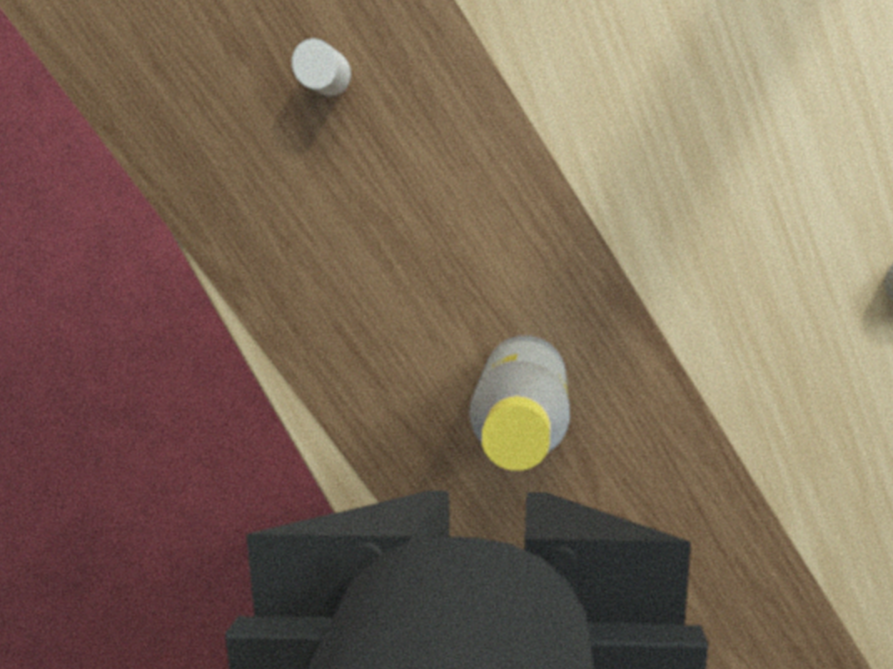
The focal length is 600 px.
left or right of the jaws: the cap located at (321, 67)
I'd say left.
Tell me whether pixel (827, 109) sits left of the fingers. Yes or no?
No
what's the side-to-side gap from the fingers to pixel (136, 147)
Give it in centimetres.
From here, 21.6 cm left.
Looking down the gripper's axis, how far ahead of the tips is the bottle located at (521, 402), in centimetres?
10.1 cm more.
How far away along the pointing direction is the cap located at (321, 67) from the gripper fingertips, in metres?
Something like 0.179 m.
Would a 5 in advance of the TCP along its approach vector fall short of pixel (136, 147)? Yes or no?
Yes
